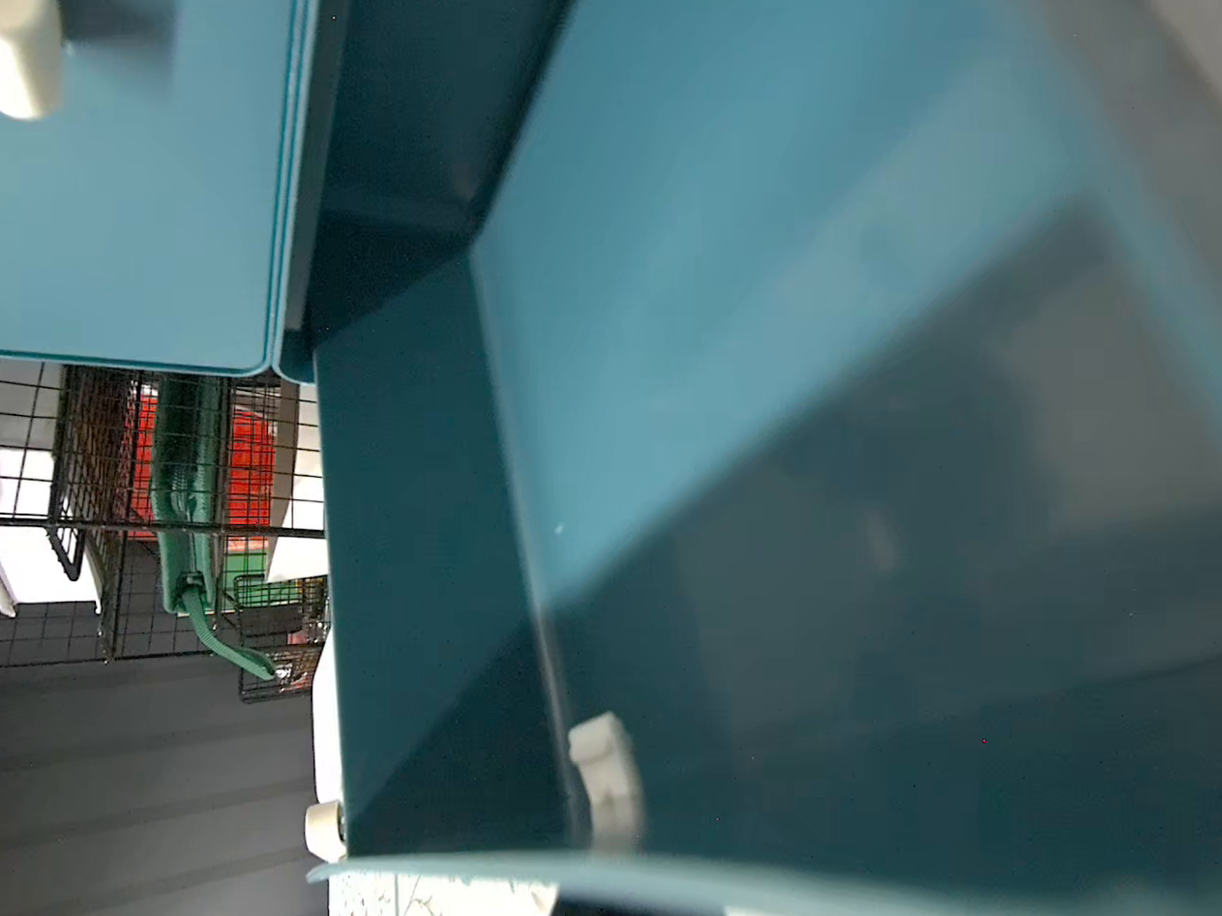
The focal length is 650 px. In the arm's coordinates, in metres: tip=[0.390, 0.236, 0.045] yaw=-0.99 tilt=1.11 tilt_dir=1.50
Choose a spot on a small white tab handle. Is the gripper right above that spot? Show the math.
Small white tab handle: pixel (9, 17)
Where the gripper would land: (730, 836)
Offset right in the picture ~ -0.033 m
Offset up in the picture ~ 0.110 m
Picture right, in the arm's axes = (cos(yaw), sin(yaw)) = (cos(-0.99), sin(-0.99)) = (0.549, -0.836)
Picture up, in the arm's axes = (-sin(yaw), cos(yaw)) = (0.836, 0.549)
Move = offset right * picture right + offset up * picture up = -0.033 * (0.549, -0.836) + 0.110 * (0.836, 0.549) = (0.074, 0.088) m
New position = tip + move = (0.390, 0.236) + (0.074, 0.088) = (0.464, 0.324) m
Distance to move = sqrt(0.074**2 + 0.088**2) = 0.115 m
Lined up (within 0.02 m)? 0.115 >= 0.02, so no
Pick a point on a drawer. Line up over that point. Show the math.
Drawer: pixel (86, 235)
Where the gripper would land: (730, 836)
Offset right in the picture ~ -0.086 m
Offset up in the picture ~ 0.103 m
Picture right, in the arm's axes = (cos(yaw), sin(yaw)) = (cos(-0.99), sin(-0.99)) = (0.549, -0.836)
Picture up, in the arm's axes = (-sin(yaw), cos(yaw)) = (0.836, 0.549)
Move = offset right * picture right + offset up * picture up = -0.086 * (0.549, -0.836) + 0.103 * (0.836, 0.549) = (0.039, 0.128) m
New position = tip + move = (0.390, 0.236) + (0.039, 0.128) = (0.429, 0.364) m
Distance to move = sqrt(0.039**2 + 0.128**2) = 0.134 m
Already lined up (within 0.02 m)? 0.134 >= 0.02, so no
